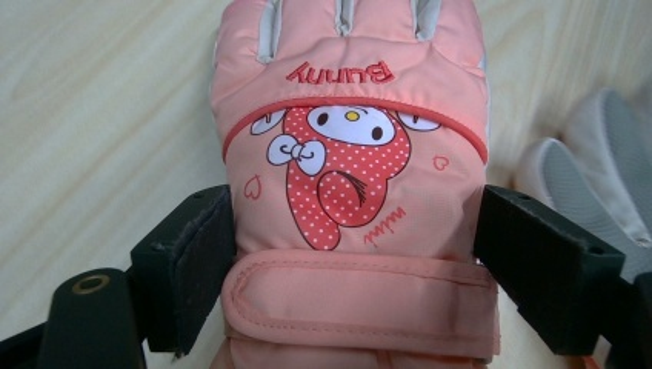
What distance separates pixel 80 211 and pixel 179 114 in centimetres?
5.6

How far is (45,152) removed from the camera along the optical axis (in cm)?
14.1

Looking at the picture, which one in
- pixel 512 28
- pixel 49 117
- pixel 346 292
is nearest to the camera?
pixel 346 292

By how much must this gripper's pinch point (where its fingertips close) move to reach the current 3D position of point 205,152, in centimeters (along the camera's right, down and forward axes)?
(-6.3, -2.0, 3.3)

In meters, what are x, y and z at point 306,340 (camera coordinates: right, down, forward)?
(-0.004, 0.037, 0.078)

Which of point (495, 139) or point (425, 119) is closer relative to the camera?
point (425, 119)

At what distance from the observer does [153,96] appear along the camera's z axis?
0.498ft

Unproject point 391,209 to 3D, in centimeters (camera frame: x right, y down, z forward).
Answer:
(1.7, 0.7, 8.6)

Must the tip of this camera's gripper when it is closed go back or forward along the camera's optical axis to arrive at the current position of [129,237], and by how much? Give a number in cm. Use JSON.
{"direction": "forward", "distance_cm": 2.0}

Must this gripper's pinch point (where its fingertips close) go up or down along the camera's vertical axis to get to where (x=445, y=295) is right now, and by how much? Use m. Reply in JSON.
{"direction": "down", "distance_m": 0.021}

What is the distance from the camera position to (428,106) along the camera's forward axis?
0.093 m

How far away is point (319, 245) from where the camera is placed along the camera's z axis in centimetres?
8.5

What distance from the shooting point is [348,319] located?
0.257 feet

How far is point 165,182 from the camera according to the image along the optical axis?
0.140m

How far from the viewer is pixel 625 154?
0.528ft

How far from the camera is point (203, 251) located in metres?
0.075

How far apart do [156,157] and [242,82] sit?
64 mm

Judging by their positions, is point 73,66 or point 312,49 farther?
point 73,66

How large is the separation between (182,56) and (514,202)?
0.504ft

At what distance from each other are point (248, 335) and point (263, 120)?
5.7cm

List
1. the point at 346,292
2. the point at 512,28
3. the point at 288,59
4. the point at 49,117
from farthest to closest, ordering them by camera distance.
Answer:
1. the point at 512,28
2. the point at 49,117
3. the point at 288,59
4. the point at 346,292

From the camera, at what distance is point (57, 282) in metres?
0.126

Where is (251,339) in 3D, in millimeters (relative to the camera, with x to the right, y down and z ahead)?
(-18, 39, 82)

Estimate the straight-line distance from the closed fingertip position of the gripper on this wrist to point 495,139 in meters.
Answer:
0.089

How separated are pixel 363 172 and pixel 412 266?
27mm
